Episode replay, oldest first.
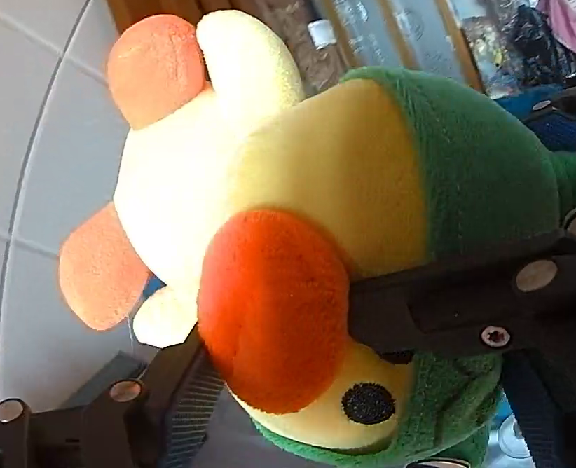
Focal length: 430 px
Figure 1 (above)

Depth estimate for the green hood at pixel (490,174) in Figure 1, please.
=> 9.1 centimeters.
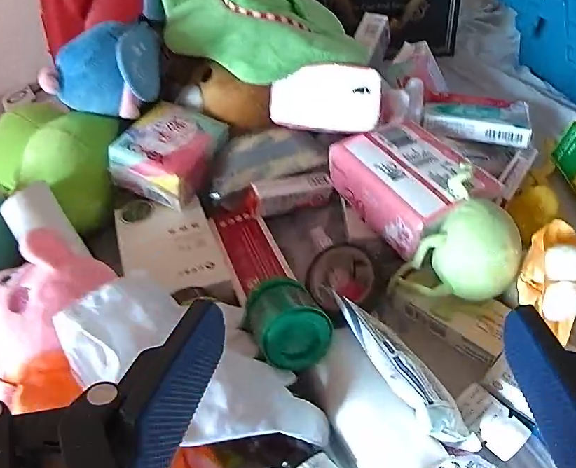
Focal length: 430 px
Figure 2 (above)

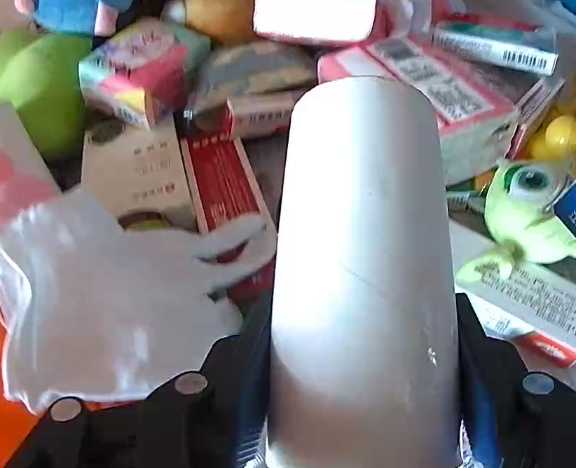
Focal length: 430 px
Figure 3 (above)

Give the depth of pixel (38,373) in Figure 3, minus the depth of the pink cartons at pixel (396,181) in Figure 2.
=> -15.4 centimeters.
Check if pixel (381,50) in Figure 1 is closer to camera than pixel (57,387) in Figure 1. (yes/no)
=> No.
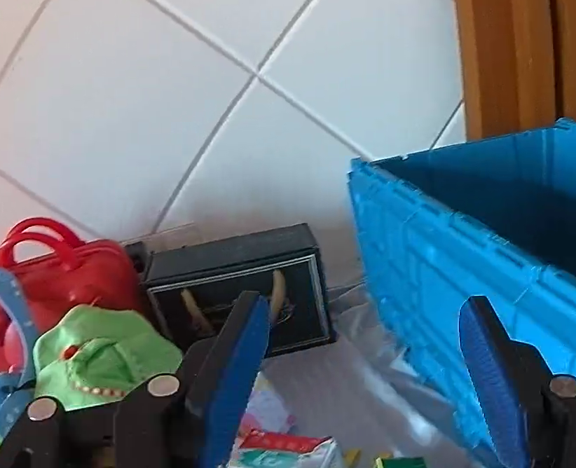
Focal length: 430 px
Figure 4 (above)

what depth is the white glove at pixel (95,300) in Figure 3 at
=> 16.0 centimeters.
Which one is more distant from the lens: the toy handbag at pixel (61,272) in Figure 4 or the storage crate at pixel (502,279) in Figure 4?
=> The toy handbag.
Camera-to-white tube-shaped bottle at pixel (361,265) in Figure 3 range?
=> 8.5 centimeters.
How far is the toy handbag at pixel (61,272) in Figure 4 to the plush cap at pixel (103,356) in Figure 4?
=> 15.2 centimeters.
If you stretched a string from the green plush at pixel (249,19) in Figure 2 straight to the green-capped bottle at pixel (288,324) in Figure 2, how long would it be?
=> 25.3 centimeters.
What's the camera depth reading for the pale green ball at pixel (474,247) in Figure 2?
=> 24.1 centimeters.
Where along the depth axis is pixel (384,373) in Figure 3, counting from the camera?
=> 7.6 centimeters.
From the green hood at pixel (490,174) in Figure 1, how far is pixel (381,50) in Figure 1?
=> 161.9 centimeters.
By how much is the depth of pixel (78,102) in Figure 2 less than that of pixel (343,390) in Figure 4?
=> 24.5 centimeters.
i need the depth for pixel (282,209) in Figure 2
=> 35.1 centimeters.
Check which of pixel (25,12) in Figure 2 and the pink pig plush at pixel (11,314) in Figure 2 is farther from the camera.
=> Pixel (25,12) in Figure 2.
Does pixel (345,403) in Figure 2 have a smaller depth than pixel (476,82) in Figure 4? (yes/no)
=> Yes.
